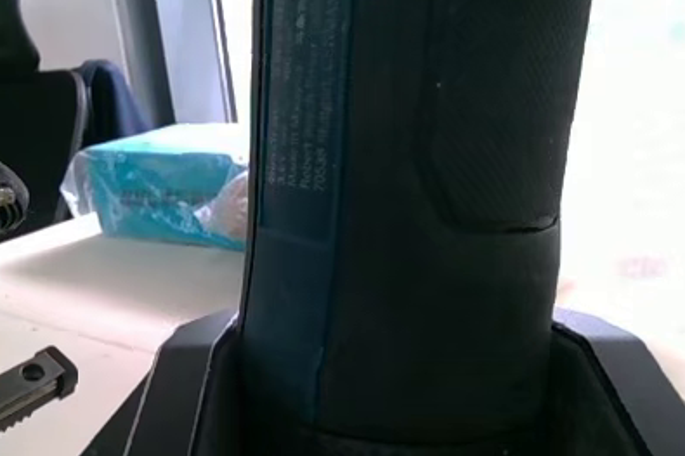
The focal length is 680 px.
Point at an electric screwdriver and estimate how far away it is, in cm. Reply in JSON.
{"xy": [422, 16], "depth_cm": 6.1}
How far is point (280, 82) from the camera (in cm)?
6.8
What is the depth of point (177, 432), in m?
0.066
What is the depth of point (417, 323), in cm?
6.9
